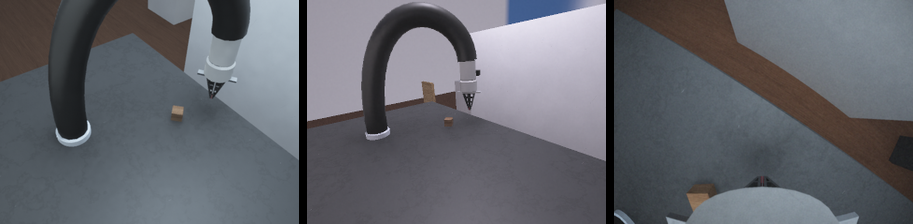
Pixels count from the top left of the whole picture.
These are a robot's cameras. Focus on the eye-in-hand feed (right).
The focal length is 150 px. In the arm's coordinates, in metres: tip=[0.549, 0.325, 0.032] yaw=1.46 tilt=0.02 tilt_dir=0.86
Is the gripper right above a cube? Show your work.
Cube: at (700, 194)
Going straight down, the gripper lands at: (761, 160)
Offset right in the picture ~ -0.076 m
Offset up in the picture ~ -0.039 m
Picture right, in the arm's axes = (cos(yaw), sin(yaw)) = (cos(1.46), sin(1.46)) = (0.111, 0.994)
Picture up, in the arm's axes = (-sin(yaw), cos(yaw)) = (-0.994, 0.111)
Move = offset right * picture right + offset up * picture up = -0.076 * (0.111, 0.994) + (-0.039) * (-0.994, 0.111) = (0.030, -0.080) m
Goal = tip + move = (0.549, 0.325) + (0.030, -0.080) = (0.579, 0.245) m
Length of the move = sqrt(0.030**2 + (-0.080)**2) = 0.085 m
Lined up (within 0.02 m)? 0.085 >= 0.02, so no
